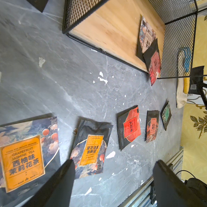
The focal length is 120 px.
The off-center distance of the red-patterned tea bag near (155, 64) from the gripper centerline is 11.3 centimeters to the right.
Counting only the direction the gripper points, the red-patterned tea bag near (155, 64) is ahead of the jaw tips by 25.3 centimeters.
